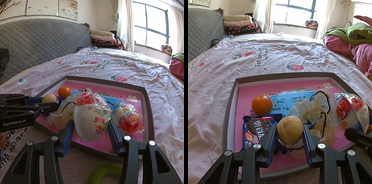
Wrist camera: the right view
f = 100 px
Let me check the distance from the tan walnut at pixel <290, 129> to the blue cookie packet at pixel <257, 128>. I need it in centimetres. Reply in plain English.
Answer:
The 3D distance between the tan walnut at pixel <290, 129> and the blue cookie packet at pixel <257, 128> comes to 6.0 cm.
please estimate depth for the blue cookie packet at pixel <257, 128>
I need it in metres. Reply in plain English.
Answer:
Looking through the camera, the blue cookie packet at pixel <257, 128> is about 0.136 m away.
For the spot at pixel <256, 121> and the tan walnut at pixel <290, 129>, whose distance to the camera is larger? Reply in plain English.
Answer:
When the spot at pixel <256, 121> and the tan walnut at pixel <290, 129> are compared by camera distance, the farther is the spot at pixel <256, 121>.
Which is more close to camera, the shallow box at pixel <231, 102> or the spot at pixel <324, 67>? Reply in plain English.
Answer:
Between the shallow box at pixel <231, 102> and the spot at pixel <324, 67>, the one closer to the camera is the shallow box at pixel <231, 102>.
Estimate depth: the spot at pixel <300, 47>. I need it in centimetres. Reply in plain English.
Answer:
From the viewpoint of this photo, the spot at pixel <300, 47> is 61.2 cm away.
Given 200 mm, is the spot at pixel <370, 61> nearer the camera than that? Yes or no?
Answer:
no
